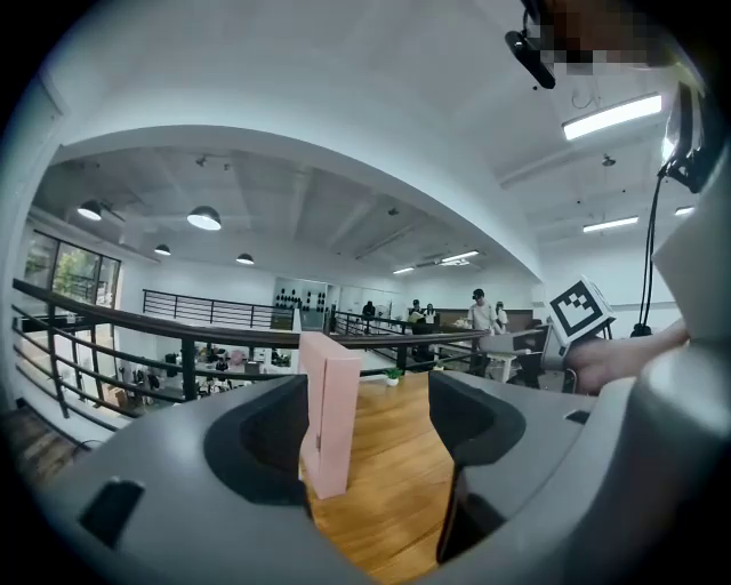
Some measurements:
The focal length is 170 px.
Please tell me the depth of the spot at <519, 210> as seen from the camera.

approx. 267.0 cm

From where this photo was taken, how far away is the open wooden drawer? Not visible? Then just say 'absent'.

absent

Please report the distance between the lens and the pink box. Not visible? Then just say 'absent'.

approx. 23.5 cm

